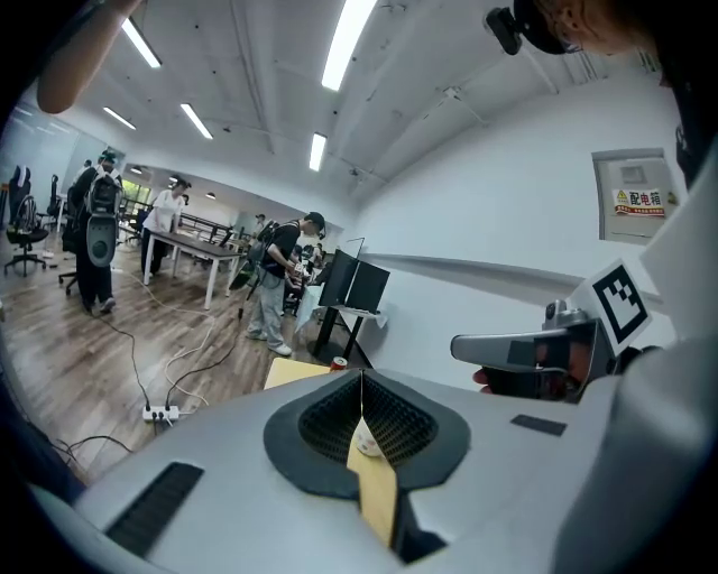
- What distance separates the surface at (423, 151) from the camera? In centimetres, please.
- ~204.1 centimetres
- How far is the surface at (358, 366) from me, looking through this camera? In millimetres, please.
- ~2041 millimetres
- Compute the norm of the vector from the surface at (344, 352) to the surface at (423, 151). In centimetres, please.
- ~307.4 centimetres
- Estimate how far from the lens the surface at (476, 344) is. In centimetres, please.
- ~13.6 centimetres
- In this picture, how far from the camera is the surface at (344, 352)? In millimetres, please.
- ~2100 millimetres
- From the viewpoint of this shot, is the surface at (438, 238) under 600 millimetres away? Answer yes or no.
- No
